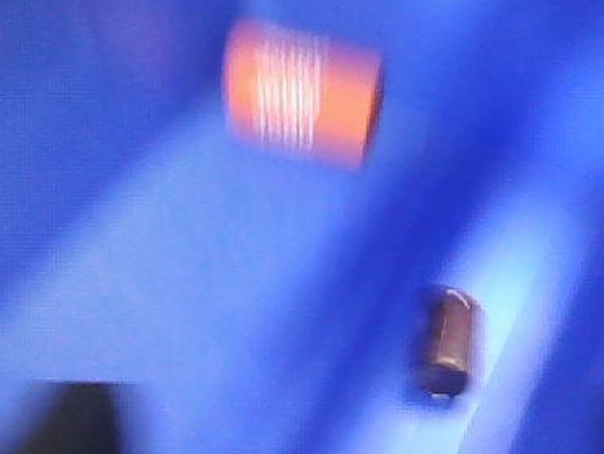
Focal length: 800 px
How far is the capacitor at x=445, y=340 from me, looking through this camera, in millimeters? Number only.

376

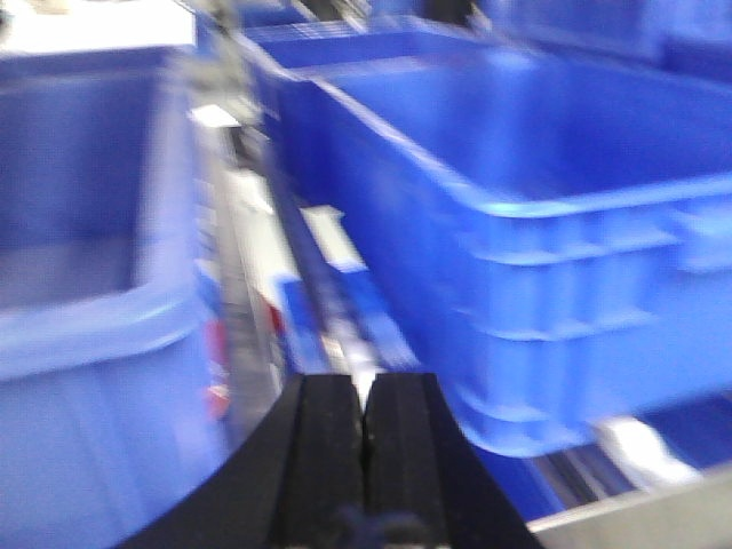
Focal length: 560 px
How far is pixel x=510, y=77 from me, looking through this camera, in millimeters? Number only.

681

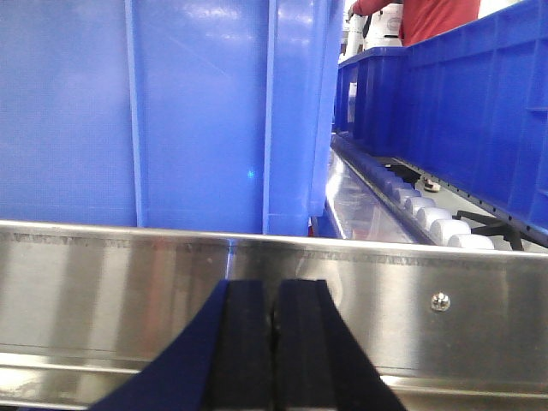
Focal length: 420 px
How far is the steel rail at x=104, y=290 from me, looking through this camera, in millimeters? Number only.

222

